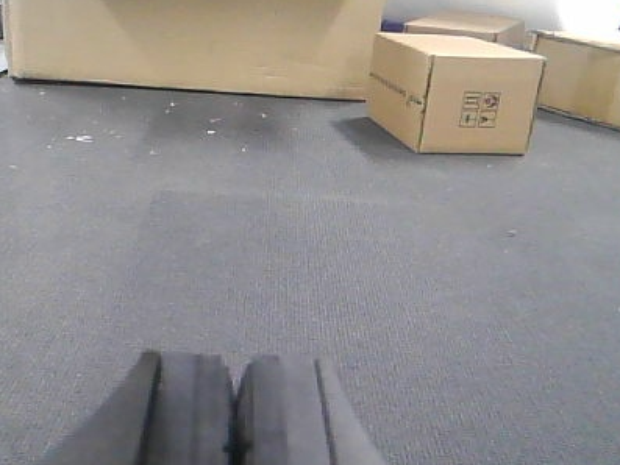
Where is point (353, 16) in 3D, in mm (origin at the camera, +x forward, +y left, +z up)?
(920, -50, 253)

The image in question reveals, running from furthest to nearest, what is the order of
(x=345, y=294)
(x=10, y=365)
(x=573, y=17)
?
(x=573, y=17) > (x=345, y=294) > (x=10, y=365)

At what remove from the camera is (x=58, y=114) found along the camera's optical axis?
30.35 inches

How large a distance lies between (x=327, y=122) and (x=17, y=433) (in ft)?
1.91

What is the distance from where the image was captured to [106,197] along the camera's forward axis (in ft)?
1.87

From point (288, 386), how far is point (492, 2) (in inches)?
40.88

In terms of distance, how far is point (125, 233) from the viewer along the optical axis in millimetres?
511

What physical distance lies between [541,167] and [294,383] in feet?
2.22

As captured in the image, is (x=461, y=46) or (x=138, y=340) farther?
(x=461, y=46)

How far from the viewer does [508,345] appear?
0.43 meters

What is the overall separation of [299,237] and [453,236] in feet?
0.37

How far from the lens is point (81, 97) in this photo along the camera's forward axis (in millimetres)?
840

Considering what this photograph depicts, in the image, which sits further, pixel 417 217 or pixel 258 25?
pixel 258 25

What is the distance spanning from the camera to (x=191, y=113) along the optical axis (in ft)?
2.70

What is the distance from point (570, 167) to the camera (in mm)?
754

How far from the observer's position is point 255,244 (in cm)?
51.8

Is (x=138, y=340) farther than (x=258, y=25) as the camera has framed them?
No

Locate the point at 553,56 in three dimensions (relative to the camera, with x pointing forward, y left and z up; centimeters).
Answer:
(96.9, -28.7, 20.9)

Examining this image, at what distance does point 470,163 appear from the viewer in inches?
29.06

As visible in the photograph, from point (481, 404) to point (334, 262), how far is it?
159 mm

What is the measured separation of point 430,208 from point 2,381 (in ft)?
1.23

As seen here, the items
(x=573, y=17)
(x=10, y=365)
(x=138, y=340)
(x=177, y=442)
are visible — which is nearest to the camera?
(x=177, y=442)

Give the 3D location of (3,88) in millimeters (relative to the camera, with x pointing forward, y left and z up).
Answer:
(853, 348, 166)
